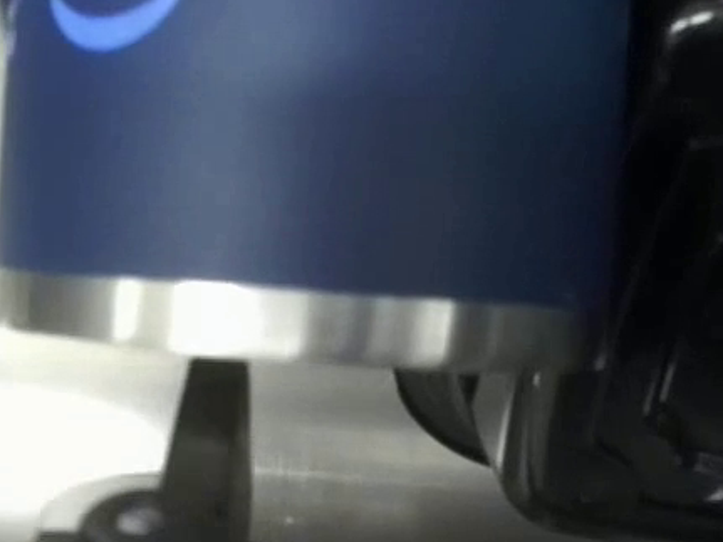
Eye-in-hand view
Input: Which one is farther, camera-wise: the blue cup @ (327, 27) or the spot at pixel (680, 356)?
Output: spot at pixel (680, 356)
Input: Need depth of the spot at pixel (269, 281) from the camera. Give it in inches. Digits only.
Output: 5.6
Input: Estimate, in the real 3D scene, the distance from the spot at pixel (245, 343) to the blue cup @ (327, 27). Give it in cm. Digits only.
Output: 3.7
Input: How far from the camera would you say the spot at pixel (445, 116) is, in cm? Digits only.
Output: 14.3
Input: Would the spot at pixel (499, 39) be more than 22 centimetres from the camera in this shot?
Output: Nope
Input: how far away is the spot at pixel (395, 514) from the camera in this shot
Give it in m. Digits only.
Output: 0.281
